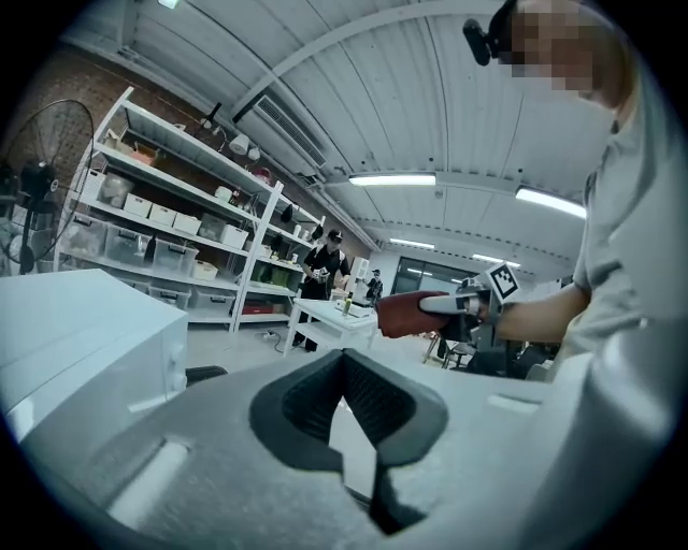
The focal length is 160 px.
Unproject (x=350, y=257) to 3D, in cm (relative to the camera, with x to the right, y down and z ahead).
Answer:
(24.5, -44.7, 504.2)

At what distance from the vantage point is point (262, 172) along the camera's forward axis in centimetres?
171.5

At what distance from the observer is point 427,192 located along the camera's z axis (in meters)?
2.414

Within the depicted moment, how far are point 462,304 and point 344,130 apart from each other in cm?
238.5

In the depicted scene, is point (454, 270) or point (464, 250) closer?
point (464, 250)

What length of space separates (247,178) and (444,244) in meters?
4.888

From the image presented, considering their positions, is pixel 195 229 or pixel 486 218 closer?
pixel 195 229

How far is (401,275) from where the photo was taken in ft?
17.929

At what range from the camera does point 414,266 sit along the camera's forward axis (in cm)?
534.0

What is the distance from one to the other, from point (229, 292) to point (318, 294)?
3.574 feet

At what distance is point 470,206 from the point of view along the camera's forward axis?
225.9 centimetres

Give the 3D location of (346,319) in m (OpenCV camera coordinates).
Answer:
(0.027, 0.365, 1.206)

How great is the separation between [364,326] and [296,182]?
2.680m

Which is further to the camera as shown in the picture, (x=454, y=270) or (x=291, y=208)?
(x=454, y=270)

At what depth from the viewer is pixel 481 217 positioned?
2386 mm

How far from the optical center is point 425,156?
1.714 metres

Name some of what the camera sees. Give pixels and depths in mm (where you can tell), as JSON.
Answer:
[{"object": "microwave", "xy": [76, 333]}, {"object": "cloth", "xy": [411, 315], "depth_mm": 256}]

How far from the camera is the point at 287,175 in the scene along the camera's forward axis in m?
2.467
